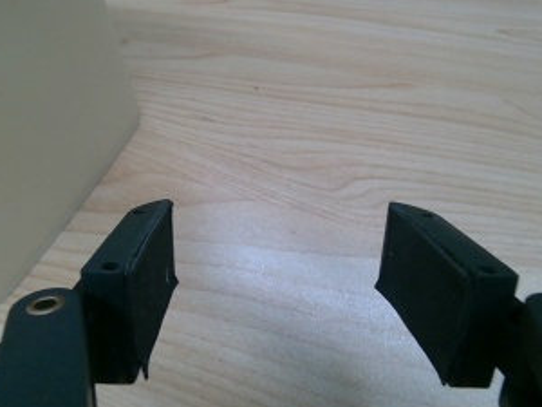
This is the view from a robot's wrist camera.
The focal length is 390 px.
Question: Which is nearer to the camera, would you say: pixel (x=226, y=328) or pixel (x=477, y=113)? Tell me briefly.
Answer: Looking at pixel (x=226, y=328) and pixel (x=477, y=113), what sits nearer the lens is pixel (x=226, y=328).

Question: Which is nearer to the camera, would you say: pixel (x=450, y=360) or pixel (x=154, y=152)? Tell me briefly.
Answer: Looking at pixel (x=450, y=360) and pixel (x=154, y=152), what sits nearer the lens is pixel (x=450, y=360).

Question: Which is nearer to the camera, would you say: pixel (x=228, y=192) or pixel (x=439, y=248)? Tell me briefly.
Answer: Looking at pixel (x=228, y=192) and pixel (x=439, y=248), what sits nearer the lens is pixel (x=439, y=248).

Question: What's the depth of pixel (x=181, y=223) in this frame? Tell me briefly.
Answer: Relative to the camera, pixel (x=181, y=223) sits at a depth of 0.167 m.

Question: What's the spatial distance between pixel (x=477, y=113) and pixel (x=154, y=152)? Tell me briefly.
Answer: Between pixel (x=477, y=113) and pixel (x=154, y=152), the distance is 0.160 m.

Question: How far are pixel (x=228, y=192) and pixel (x=450, y=360) from each other? Tell me briefly.
Answer: The 3D distance between pixel (x=228, y=192) and pixel (x=450, y=360) comes to 0.119 m.

